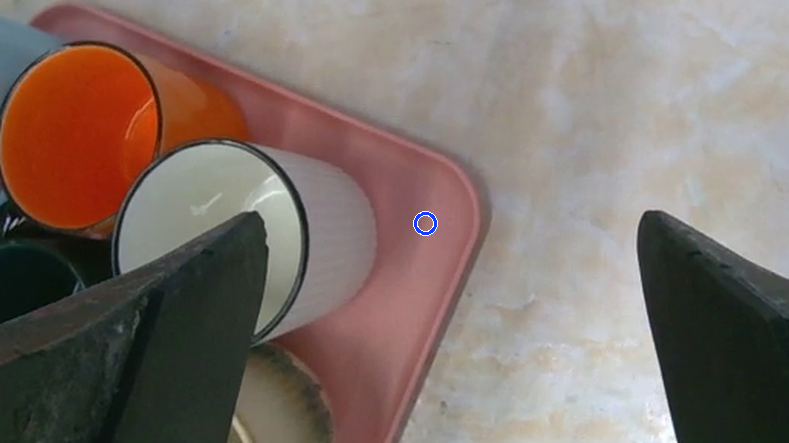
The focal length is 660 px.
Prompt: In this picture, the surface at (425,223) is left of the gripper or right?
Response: left

